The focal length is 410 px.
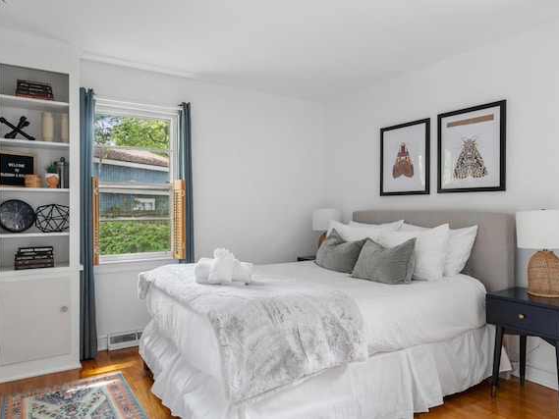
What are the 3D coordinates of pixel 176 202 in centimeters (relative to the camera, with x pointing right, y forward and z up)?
(-102, 409, 7)

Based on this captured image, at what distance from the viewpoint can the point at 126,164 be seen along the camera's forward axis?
408cm

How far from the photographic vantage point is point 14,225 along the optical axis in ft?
11.1

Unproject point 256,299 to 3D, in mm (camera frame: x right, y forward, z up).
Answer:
(-120, 2207, -481)

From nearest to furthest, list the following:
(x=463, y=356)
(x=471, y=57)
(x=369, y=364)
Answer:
(x=369, y=364)
(x=463, y=356)
(x=471, y=57)

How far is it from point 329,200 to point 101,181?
2589 millimetres

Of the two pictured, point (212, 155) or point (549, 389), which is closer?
point (549, 389)

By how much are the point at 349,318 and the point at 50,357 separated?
2.51 m

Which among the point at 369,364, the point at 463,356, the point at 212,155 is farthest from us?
the point at 212,155

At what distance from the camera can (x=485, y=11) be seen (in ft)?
9.20

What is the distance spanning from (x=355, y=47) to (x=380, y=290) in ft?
6.67

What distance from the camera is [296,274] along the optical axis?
3367 millimetres

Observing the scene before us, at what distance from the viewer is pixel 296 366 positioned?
2.06 meters

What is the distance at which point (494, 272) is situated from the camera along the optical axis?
3.13 m

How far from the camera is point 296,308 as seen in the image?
221 centimetres

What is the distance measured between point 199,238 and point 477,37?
3100 mm

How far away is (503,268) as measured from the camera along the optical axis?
3.08m

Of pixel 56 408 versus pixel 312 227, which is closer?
pixel 56 408

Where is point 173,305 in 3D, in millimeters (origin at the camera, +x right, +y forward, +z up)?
(-669, 2612, -607)

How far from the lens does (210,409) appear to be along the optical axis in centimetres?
208

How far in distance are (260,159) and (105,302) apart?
2.20 metres

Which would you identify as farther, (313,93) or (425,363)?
(313,93)

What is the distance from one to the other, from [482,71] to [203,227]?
296 centimetres
